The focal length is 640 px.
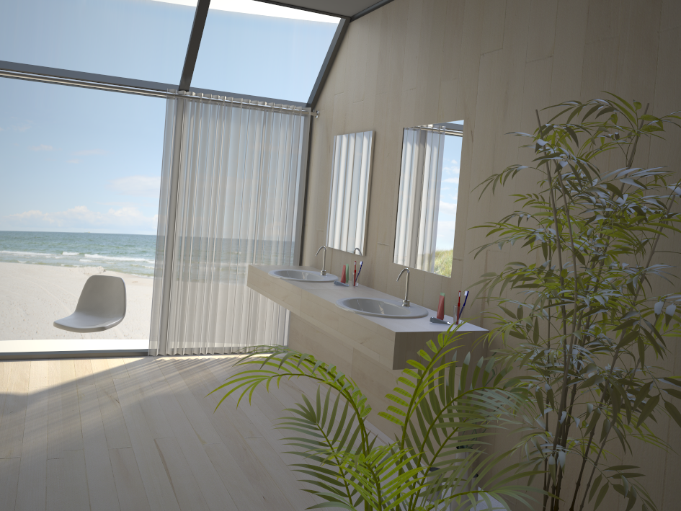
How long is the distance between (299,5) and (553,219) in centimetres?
325

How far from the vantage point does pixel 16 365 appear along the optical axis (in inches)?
180

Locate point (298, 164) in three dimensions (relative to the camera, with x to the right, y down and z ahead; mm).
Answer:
(-354, -768, 5352)

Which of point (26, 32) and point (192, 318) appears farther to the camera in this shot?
point (26, 32)

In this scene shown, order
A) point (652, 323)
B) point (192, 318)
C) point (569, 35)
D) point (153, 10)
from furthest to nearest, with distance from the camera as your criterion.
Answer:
1. point (153, 10)
2. point (192, 318)
3. point (569, 35)
4. point (652, 323)

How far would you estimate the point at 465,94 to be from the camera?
135 inches

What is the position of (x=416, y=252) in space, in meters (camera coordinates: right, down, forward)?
(0.45, -0.02, 3.85)

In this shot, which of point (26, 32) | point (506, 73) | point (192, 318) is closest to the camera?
point (506, 73)

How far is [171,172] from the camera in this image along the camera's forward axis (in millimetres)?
4938

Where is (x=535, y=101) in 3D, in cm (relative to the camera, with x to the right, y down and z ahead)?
(90, -71, 293)

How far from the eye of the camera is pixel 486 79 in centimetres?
326

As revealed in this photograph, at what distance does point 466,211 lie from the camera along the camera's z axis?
339 centimetres

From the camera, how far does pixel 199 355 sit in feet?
17.2

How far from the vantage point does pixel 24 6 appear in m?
13.3

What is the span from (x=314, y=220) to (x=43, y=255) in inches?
427

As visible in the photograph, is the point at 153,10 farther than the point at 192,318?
Yes

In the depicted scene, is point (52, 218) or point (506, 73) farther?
point (52, 218)

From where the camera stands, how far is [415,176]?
3882mm

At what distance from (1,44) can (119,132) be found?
2.97 meters

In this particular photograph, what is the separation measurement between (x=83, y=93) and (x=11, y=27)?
6.34 feet

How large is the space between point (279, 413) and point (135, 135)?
11.9 meters

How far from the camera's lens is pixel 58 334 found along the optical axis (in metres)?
14.4

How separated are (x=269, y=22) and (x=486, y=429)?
13480 mm
